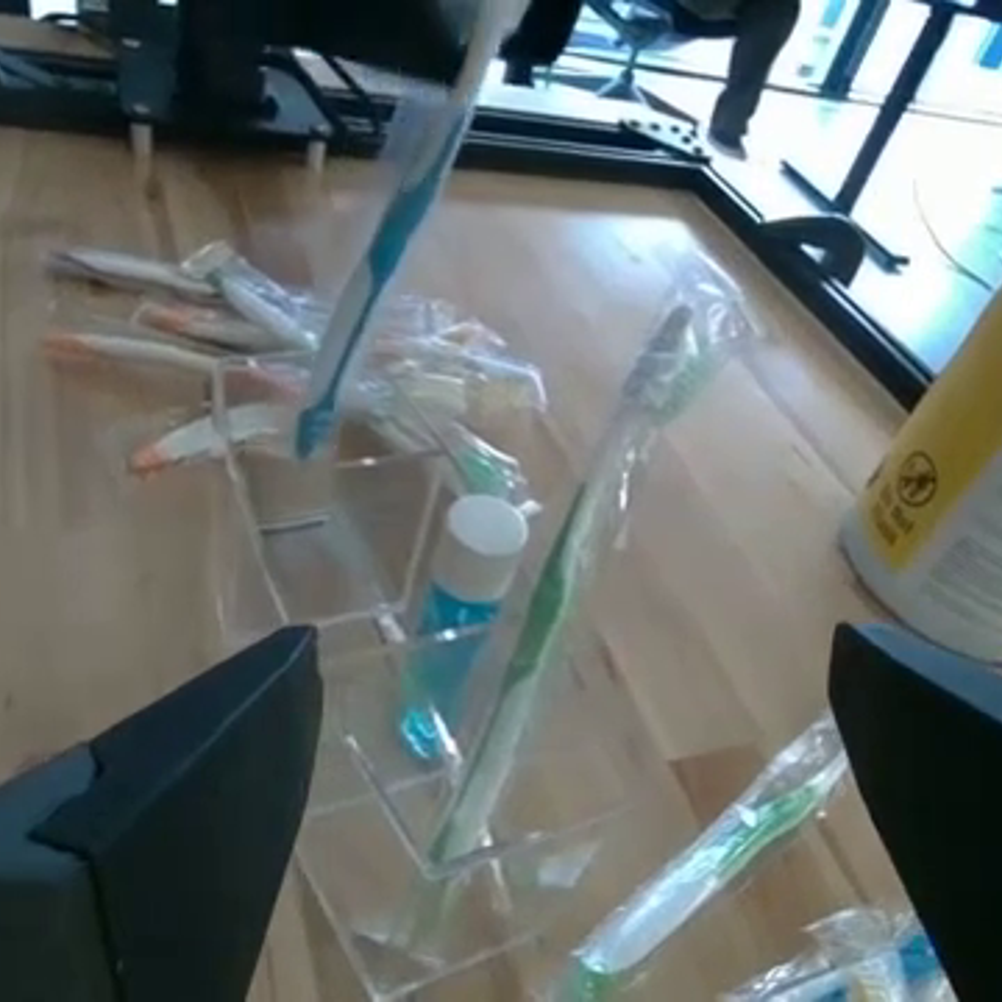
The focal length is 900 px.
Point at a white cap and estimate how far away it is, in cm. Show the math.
Pixel: (480, 544)
Edge pixels: (462, 599), (496, 499)
Span in pixels = √((496 − 462)² + (599 − 499)²) = 106 px
Real span ≈ 2.8 cm
Depth = focal length × real span ÷ span in pixels = 900 × 2.8 ÷ 106 = 23.8 cm
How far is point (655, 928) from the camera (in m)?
0.260
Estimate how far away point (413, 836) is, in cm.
26.6
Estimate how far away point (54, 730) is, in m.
0.263
